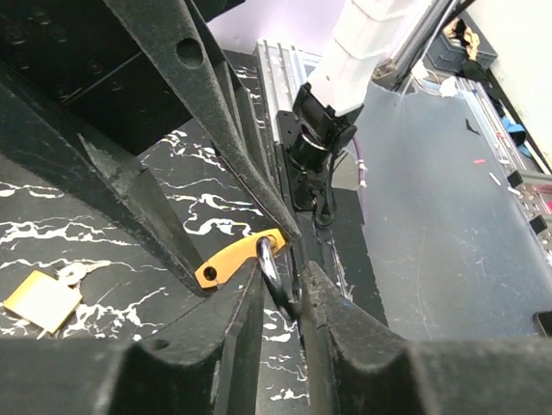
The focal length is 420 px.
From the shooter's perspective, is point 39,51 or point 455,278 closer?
point 39,51

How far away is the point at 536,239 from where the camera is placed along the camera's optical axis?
29.86 inches

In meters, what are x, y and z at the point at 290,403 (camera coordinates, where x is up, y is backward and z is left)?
(-0.216, -0.452, -0.016)

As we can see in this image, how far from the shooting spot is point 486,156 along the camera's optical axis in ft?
2.815

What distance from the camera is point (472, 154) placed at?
2.767ft

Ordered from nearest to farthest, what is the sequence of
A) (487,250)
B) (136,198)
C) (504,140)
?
(136,198) < (487,250) < (504,140)

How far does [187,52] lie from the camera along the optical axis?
137 millimetres

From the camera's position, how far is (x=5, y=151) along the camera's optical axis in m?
0.132

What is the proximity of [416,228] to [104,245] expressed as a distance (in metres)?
0.468

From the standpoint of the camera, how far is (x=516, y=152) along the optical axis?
903 mm

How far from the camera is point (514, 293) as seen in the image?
66.4cm

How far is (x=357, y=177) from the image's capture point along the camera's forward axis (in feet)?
2.257

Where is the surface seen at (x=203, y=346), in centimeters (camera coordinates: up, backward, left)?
(-2.5, -7.3, 1.3)

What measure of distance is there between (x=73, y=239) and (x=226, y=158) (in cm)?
39.6

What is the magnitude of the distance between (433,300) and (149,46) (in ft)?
1.881

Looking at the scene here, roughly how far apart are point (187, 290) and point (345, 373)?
45.8 centimetres

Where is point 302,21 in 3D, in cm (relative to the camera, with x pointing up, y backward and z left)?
(34.9, -79.1, -5.0)

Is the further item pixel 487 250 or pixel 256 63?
pixel 256 63

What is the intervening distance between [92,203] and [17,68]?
0.158 feet

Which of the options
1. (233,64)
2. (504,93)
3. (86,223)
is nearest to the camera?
(86,223)

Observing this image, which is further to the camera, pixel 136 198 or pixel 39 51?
pixel 136 198

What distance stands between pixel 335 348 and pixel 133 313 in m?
0.427

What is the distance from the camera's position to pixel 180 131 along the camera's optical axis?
622 millimetres
